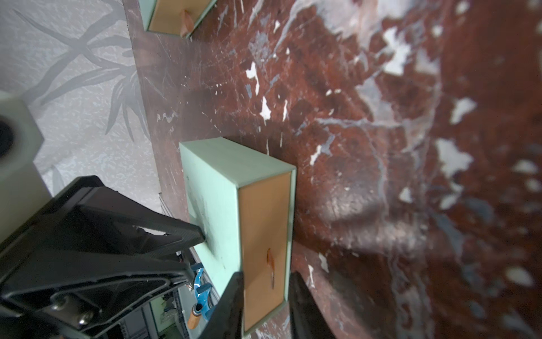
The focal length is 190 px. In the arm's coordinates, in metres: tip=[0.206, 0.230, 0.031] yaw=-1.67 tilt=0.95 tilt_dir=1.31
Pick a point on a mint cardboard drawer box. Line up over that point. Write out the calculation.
Mint cardboard drawer box: at (240, 184)
Going straight down, the gripper lands at: (301, 256)
Error right in the picture ≈ -0.007 m
Error up in the picture ≈ 0.048 m
Picture right, in the arm's axes = (cos(yaw), sin(yaw)) = (cos(-1.67), sin(-1.67)) = (-0.099, -0.995)
Picture up, in the arm's axes = (-sin(yaw), cos(yaw)) = (0.995, -0.099)
Move = error right · picture right + error up · picture up = -0.007 · (-0.099, -0.995) + 0.048 · (0.995, -0.099) = (0.048, 0.002) m
Target = tip + move = (0.206, 0.230) + (0.048, 0.002) = (0.254, 0.232) m
Length of the move = √(0.048² + 0.002²) = 0.048 m
Lined up to begin with (within 0.02 m)? 0.048 ≥ 0.02, so no
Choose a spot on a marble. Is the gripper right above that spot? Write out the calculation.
Marble: at (390, 94)
Going straight down, the gripper lands at: (301, 256)
Error right in the picture ≈ 0.031 m
Error up in the picture ≈ 0.080 m
Picture right, in the arm's axes = (cos(yaw), sin(yaw)) = (cos(-1.67), sin(-1.67)) = (-0.099, -0.995)
Picture up, in the arm's axes = (-sin(yaw), cos(yaw)) = (0.995, -0.099)
Move = error right · picture right + error up · picture up = 0.031 · (-0.099, -0.995) + 0.080 · (0.995, -0.099) = (0.077, -0.039) m
Target = tip + move = (0.206, 0.230) + (0.077, -0.039) = (0.283, 0.191) m
Length of the move = √(0.077² + (-0.039)²) = 0.086 m
Lined up (within 0.02 m)? 0.086 ≥ 0.02, so no
